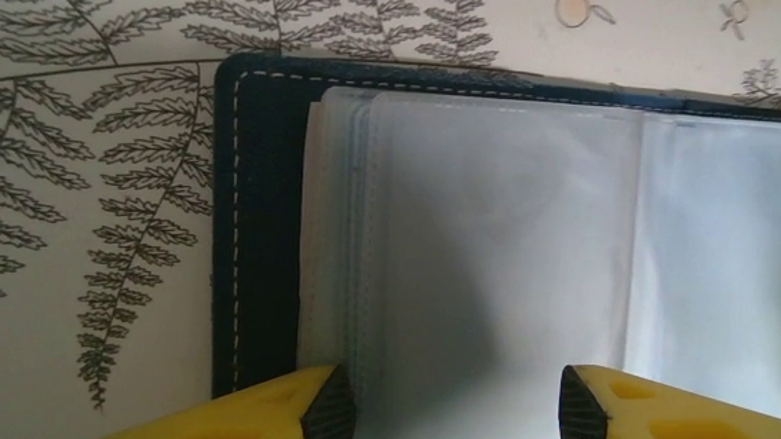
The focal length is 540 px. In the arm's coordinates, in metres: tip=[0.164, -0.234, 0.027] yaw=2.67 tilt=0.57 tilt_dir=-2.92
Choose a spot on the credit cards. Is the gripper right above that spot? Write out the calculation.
Credit cards: at (496, 234)
Going straight down, the gripper lands at: (440, 375)
Error right in the image ≈ 0.012 m
Error up in the image ≈ 0.025 m
Image right, in the arm's axes = (cos(yaw), sin(yaw)) = (cos(2.67), sin(2.67)) = (-0.891, 0.454)
Image up, in the arm's axes = (-sin(yaw), cos(yaw)) = (-0.454, -0.891)
Move = error right * image right + error up * image up = 0.012 * (-0.891, 0.454) + 0.025 * (-0.454, -0.891) = (-0.022, -0.017) m
Target = tip + move = (0.164, -0.234) + (-0.022, -0.017) = (0.142, -0.251) m
Length of the move = sqrt((-0.022)^2 + (-0.017)^2) = 0.028 m
Lined up (within 0.02 m)? 0.028 >= 0.02, so no
